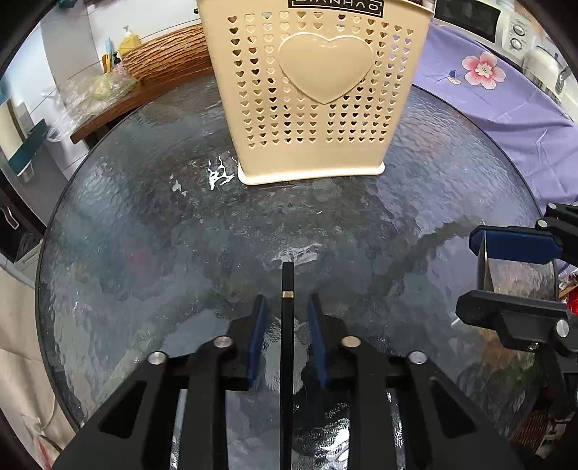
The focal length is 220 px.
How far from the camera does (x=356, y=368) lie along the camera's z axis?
0.065 metres

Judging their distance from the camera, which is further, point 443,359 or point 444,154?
point 444,154

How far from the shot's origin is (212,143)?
0.223m

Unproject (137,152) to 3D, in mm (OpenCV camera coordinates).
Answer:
(-207, -125, 233)

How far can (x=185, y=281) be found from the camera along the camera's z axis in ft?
0.462

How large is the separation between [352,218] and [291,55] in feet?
0.399

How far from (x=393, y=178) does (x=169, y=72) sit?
67.6 cm

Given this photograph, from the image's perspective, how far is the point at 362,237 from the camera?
155 mm

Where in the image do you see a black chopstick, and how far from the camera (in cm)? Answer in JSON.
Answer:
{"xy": [287, 325], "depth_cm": 12.5}

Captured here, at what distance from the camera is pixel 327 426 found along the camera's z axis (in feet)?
0.305

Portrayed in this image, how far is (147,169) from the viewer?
0.684ft

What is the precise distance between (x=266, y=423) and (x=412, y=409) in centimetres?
8.7

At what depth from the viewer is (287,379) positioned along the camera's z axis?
10.9 cm

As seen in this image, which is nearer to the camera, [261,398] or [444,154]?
[261,398]

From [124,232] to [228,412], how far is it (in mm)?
172

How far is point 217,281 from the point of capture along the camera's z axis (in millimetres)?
140

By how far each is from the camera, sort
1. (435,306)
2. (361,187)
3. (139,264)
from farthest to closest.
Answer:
(361,187)
(139,264)
(435,306)

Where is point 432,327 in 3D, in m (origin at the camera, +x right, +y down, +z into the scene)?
(0.096, 0.056, 0.118)
